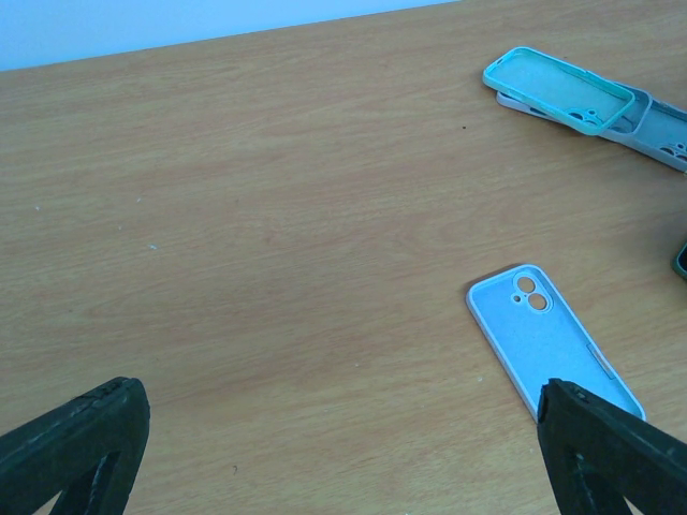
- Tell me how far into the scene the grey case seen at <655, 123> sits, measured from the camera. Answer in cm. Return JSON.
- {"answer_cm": 46.3}
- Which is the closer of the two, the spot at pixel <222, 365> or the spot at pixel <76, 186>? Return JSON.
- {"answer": "spot at pixel <222, 365>"}
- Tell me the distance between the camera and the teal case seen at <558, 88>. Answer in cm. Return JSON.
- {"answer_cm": 46.7}
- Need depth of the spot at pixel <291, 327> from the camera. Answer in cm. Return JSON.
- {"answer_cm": 35.9}
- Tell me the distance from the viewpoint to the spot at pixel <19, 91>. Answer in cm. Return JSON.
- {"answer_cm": 50.2}
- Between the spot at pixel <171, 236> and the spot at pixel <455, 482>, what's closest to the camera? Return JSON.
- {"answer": "spot at pixel <455, 482>"}
